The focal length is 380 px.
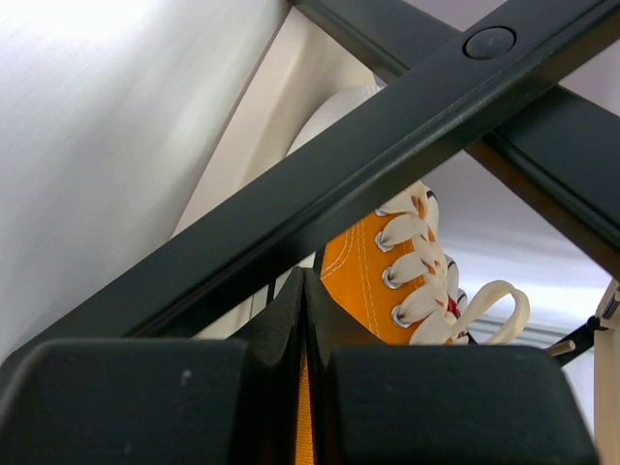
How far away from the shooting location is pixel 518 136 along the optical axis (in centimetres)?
9.2

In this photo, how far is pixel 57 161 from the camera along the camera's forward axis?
115 mm

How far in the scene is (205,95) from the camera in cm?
16.5

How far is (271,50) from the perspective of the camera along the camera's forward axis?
0.614 feet

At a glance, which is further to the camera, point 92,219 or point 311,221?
point 92,219

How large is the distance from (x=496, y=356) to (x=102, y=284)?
0.130 m

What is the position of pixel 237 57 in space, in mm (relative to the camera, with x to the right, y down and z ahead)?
(-35, -85, 182)

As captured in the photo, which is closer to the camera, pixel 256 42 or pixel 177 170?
pixel 177 170

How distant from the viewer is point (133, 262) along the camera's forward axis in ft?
0.457

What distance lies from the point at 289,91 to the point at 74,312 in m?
0.127

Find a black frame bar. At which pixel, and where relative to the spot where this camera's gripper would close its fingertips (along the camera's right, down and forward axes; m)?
(387, 156), offset (0.021, -0.037, -0.060)

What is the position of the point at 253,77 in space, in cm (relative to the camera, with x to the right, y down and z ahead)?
(-2.9, -7.9, 19.1)

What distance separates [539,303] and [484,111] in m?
0.656

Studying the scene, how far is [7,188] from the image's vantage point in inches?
4.10

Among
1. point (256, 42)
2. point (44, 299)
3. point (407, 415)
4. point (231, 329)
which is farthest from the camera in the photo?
point (256, 42)

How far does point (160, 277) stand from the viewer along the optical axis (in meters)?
0.096

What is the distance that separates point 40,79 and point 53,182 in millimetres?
30

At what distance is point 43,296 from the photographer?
0.114 metres
